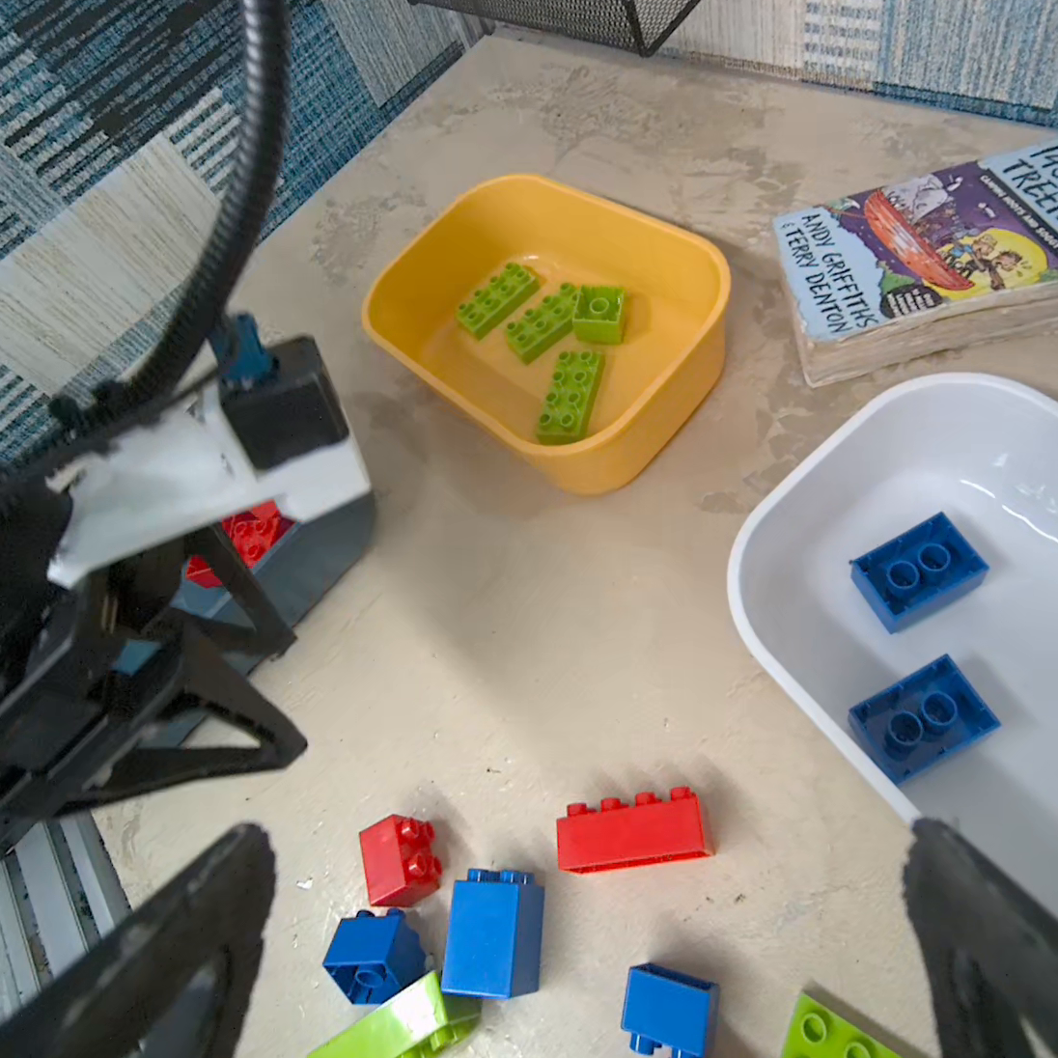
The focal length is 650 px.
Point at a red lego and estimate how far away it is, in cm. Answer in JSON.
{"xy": [635, 834], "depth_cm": 28.8}
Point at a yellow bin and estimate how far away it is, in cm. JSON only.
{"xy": [539, 223], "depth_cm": 50.6}
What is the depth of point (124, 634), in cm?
19.1
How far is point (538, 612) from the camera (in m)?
0.38
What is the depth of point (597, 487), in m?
0.40
